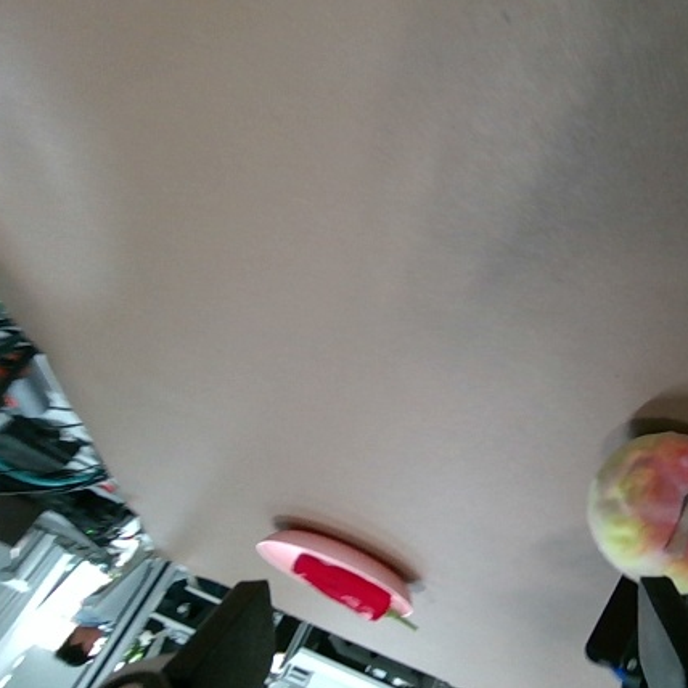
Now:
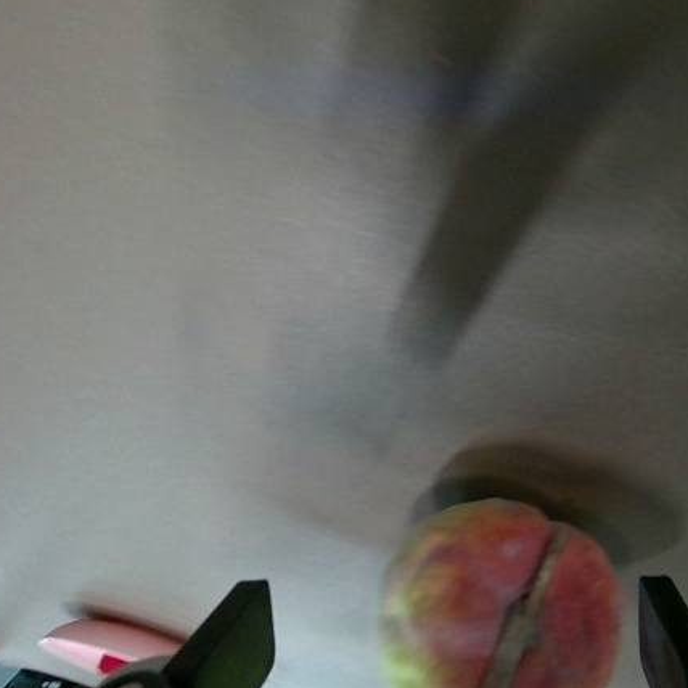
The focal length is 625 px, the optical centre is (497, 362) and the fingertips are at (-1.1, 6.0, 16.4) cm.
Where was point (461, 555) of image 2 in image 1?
[656, 463]
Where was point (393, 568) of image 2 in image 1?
[605, 472]
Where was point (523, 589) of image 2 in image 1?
out of view
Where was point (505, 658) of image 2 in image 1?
[685, 525]
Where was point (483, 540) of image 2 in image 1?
[668, 455]
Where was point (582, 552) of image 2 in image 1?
out of view
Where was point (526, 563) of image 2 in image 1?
out of view
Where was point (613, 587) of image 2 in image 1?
out of view
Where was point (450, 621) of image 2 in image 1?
[651, 501]
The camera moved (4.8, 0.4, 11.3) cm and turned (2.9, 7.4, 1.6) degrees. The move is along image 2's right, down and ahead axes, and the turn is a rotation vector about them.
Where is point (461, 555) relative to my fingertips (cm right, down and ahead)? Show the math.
Same point in image 1: (656, 463)
Lens distortion: small
Without the rotation = (656, 463) rotated by (-2.9, -7.4, -1.6) degrees = (577, 490)
Disparity in x = 577 - 461 = 116 px
Pixels from centre = 577 - 497 = 80 px
Depth = (focal length * move right - pixels from centre * move ahead) / disparity = (625 * 4.8 - 80 * 11.3) / 116 = (3000 - 904) / 116 = 2096 / 116 = 18.1 cm
Right of the camera = (x - centre x) * depth / focal length = (461 - 497) * 18.1 / 625 = -1.0 cm
Down from the camera = (y - centre y) * depth / focal length = (555 - 362) * 18.1 / 625 = 5.6 cm
From the fingertips = (right, down, depth) - fingertips = (-1.0, 5.6, 18.1) - (-1.1, 6.0, 16.4) = (0.1, -0.4, 1.7) cm
Between the fingers? no
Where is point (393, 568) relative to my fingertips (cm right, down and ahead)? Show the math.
Same point in image 1: (605, 472)
Lens distortion: small
Without the rotation = (605, 472) rotated by (-2.9, -7.4, -1.6) degrees = (527, 501)
Disparity in x = 527 - 393 = 134 px
Pixels from centre = 527 - 497 = 30 px
Depth = (focal length * move right - pixels from centre * move ahead) / disparity = (625 * 4.8 - 30 * 11.3) / 134 = (3000 - 339) / 134 = 2661 / 134 = 19.9 cm
Right of the camera = (x - centre x) * depth / focal length = (393 - 497) * 19.9 / 625 = -3.3 cm
Down from the camera = (y - centre y) * depth / focal length = (568 - 362) * 19.9 / 625 = 6.6 cm
From the fingertips = (right, down, depth) - fingertips = (-3.3, 6.6, 19.9) - (-1.1, 6.0, 16.4) = (-2.2, 0.6, 3.5) cm
Between the fingers? no
